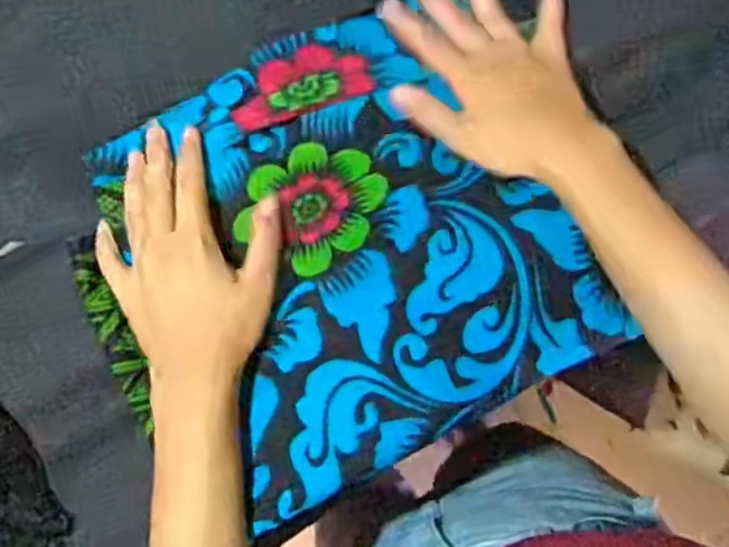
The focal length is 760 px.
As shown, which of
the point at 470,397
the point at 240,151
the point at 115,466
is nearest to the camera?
the point at 470,397

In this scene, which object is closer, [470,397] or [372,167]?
[470,397]

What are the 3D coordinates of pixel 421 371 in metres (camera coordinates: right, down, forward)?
(0.033, 0.058, 0.440)

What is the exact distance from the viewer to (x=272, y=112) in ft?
1.58

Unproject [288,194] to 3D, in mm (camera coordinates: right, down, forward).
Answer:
(-47, -49, 473)

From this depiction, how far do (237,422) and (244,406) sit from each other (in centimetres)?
1.4

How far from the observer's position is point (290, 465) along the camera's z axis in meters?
0.44

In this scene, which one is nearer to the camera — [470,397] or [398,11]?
[470,397]

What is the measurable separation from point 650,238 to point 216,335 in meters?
0.25

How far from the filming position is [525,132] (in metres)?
0.46

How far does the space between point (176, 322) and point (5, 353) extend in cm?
14.5

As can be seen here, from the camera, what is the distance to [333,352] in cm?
45.2

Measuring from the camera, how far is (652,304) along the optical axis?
1.385 feet

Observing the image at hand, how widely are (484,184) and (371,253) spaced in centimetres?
8.4

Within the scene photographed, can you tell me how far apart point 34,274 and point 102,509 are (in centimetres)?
17.2

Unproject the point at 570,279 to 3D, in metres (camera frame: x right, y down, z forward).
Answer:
(0.128, 0.004, 0.464)

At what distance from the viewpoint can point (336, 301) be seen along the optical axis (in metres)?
0.46

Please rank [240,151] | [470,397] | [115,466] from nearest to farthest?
1. [470,397]
2. [240,151]
3. [115,466]

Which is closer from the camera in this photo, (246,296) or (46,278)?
(246,296)

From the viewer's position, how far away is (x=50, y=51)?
1.791ft

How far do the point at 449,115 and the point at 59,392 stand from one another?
32.4cm

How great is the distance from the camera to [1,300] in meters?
0.52

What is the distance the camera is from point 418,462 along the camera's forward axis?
47.54 inches
